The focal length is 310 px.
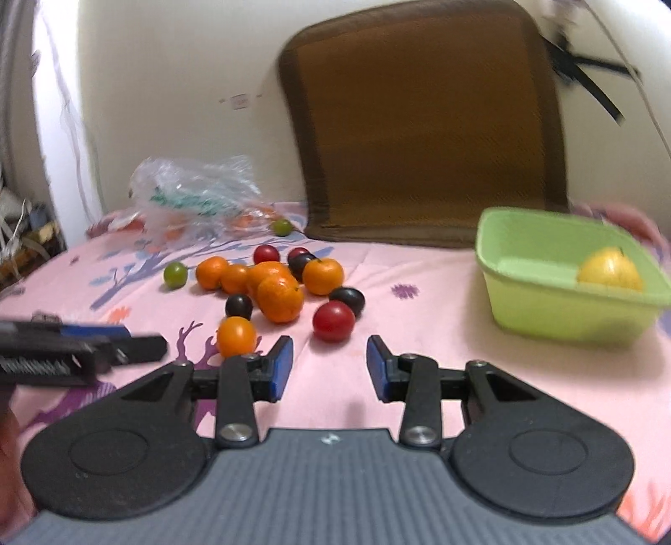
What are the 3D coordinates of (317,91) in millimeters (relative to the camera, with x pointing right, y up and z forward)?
(-16, 255, 394)

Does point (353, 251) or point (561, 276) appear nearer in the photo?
point (561, 276)

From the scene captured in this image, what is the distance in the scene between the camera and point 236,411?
6.5 centimetres

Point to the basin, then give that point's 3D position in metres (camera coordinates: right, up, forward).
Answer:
(562, 310), at (0.150, -0.026, 0.159)

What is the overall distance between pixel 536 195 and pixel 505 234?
11.7 cm

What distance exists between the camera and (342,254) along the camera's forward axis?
35.6cm

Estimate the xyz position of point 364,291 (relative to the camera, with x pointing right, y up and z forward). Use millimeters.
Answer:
(31, -18, 276)

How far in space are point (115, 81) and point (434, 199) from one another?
738 mm

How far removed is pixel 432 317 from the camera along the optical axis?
231mm

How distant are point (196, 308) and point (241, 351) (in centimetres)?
10.4

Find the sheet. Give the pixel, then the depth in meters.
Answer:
[419, 268], 0.301 meters

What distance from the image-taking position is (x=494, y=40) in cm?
27.2

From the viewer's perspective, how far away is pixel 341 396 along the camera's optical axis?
0.571ft

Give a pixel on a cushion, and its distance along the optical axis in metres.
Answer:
[424,122], 0.361 metres

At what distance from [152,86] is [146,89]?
0.021m

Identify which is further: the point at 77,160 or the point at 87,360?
the point at 77,160

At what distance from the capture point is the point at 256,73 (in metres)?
0.419

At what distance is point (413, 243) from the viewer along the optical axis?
36.9cm

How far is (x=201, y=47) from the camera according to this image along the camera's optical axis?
419 millimetres
